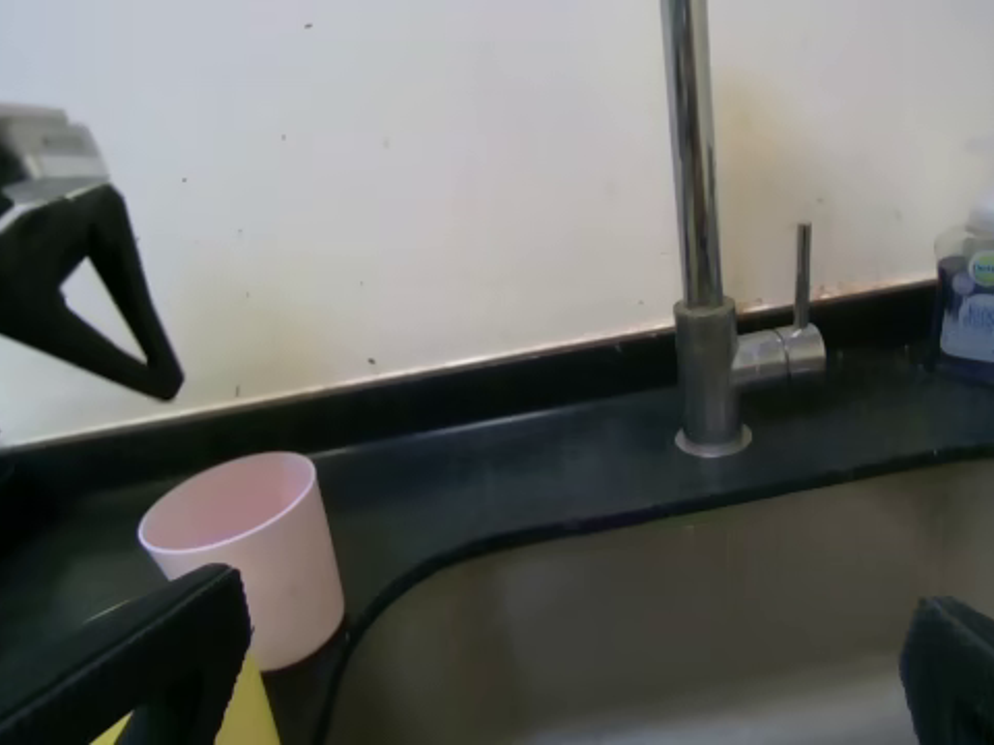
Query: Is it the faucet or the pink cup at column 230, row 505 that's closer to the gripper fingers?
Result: pink cup
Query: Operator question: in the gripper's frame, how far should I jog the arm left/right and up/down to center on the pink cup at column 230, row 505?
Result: 17.7 cm left and 14.1 cm down
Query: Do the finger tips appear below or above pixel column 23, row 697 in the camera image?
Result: above
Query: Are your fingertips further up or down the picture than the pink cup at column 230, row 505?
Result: down
